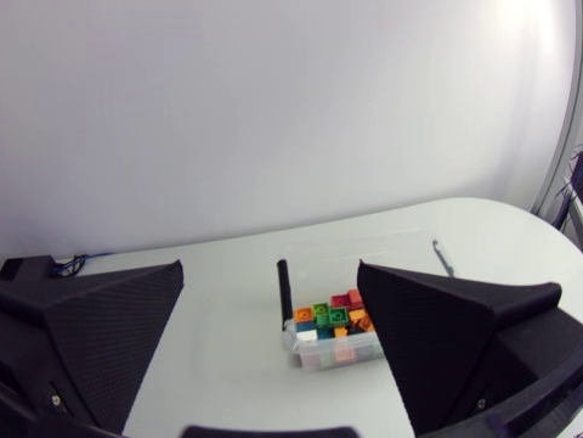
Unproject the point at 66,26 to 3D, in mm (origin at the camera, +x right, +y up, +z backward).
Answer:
(-442, 376, -302)

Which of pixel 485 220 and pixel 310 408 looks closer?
pixel 310 408

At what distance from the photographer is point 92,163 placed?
1.672ft

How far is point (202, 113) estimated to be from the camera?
0.516 m

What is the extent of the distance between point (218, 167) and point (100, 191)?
311 millimetres

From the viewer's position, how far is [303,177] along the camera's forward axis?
0.676 m

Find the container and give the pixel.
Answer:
[339, 349]

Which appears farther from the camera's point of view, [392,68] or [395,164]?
[395,164]

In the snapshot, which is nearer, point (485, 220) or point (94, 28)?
point (94, 28)

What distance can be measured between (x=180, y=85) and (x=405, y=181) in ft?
2.151

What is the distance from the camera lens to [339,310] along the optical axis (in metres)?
0.498

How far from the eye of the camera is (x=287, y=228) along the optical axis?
76.8cm

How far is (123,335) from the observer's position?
0.065m

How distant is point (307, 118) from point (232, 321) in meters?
0.464

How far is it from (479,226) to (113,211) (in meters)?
1.055

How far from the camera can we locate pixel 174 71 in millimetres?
445

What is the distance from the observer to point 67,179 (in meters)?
0.509

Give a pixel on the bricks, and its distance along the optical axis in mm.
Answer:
(332, 323), 476 mm

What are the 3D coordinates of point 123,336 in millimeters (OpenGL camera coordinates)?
(-49, -36, -65)
